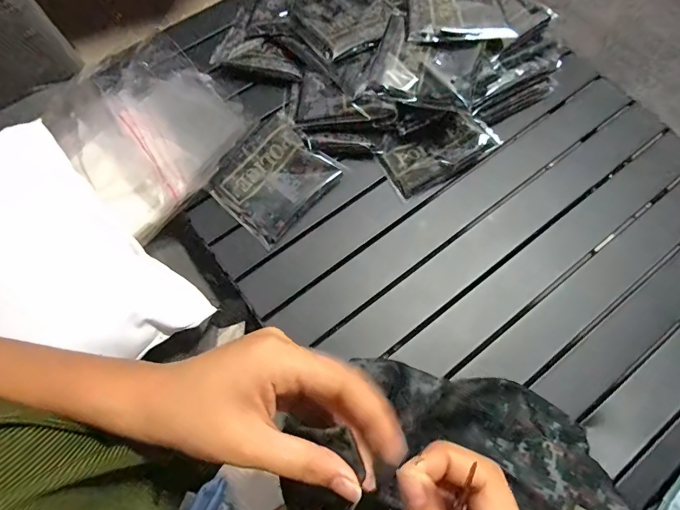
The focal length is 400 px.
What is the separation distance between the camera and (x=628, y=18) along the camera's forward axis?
1210 mm

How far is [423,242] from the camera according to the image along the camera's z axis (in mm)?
488

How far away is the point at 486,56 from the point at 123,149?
472 millimetres

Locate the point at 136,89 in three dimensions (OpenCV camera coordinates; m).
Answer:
(-0.271, -0.221, 0.530)

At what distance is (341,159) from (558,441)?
0.399 m

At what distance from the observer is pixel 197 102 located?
0.501 meters

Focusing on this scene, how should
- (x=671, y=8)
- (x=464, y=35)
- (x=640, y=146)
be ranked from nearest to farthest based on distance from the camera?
(x=464, y=35), (x=640, y=146), (x=671, y=8)

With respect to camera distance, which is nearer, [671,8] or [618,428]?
[618,428]

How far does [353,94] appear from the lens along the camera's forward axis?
1.621ft

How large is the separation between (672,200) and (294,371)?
0.560 m

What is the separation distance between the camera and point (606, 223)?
19.29 inches

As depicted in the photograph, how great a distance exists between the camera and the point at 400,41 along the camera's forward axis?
494 millimetres

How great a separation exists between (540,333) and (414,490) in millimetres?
343

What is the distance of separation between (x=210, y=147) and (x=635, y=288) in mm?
539

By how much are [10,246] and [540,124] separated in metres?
0.648

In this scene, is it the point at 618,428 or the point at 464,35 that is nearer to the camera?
the point at 618,428

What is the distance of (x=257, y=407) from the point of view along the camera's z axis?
186mm

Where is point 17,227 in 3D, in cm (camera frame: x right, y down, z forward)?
(-31.6, -2.7, 39.0)

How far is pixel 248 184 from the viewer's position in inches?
19.70

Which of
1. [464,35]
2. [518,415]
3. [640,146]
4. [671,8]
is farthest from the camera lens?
[671,8]

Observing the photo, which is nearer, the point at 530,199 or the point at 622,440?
the point at 622,440

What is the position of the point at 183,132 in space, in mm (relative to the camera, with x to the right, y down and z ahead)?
(-195, -152, 495)

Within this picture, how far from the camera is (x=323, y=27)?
1.702 ft
